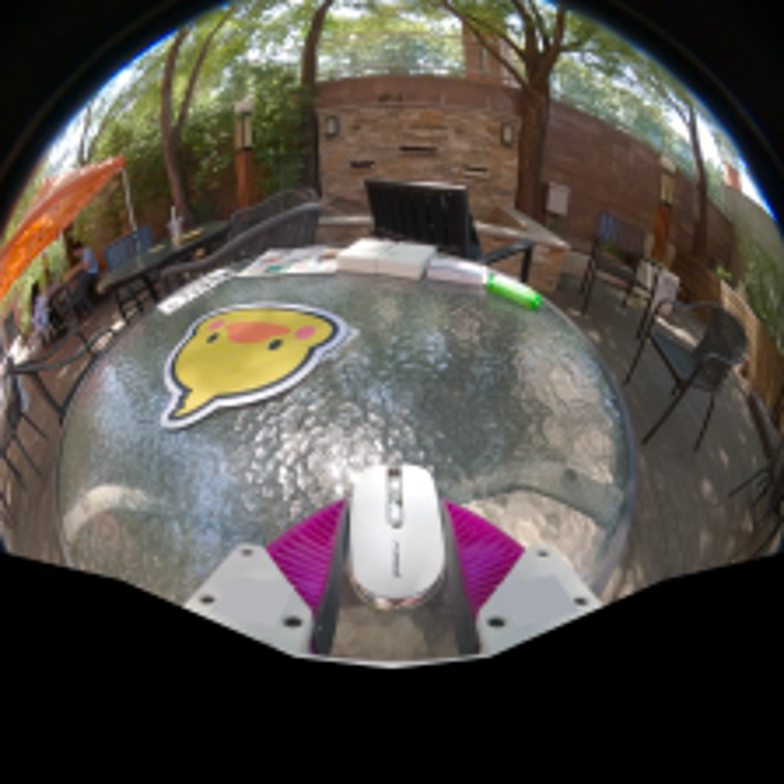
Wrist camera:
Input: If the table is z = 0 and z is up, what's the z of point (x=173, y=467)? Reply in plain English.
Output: Its height is 0 cm.
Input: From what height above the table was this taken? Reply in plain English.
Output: It's 19 cm up.
